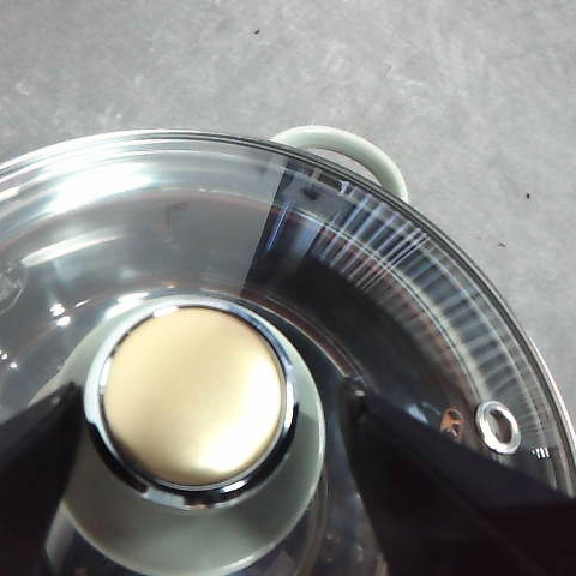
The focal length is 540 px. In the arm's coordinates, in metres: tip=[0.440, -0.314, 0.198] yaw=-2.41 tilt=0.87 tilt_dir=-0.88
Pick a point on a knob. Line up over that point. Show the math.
Knob: at (195, 397)
Spot straight below the gripper: (208, 398)
Offset right in the image ≈ -0.004 m
Offset up in the image ≈ -0.004 m
Image right, in the arm's axes = (cos(yaw), sin(yaw)) = (cos(-2.41), sin(-2.41)) = (-0.744, -0.668)
Image up, in the arm's axes = (-sin(yaw), cos(yaw)) = (0.668, -0.744)
Move = offset right * image right + offset up * image up = -0.004 * (-0.744, -0.668) + (-0.004) * (0.668, -0.744) = (0.000, 0.006) m
Goal = tip + move = (0.440, -0.314) + (0.000, 0.006) = (0.440, -0.308) m
Length of the move = sqrt(0.000^2 + 0.006^2) = 0.006 m
Lined up to begin with (within 0.02 m)? 0.006 < 0.02, so yes
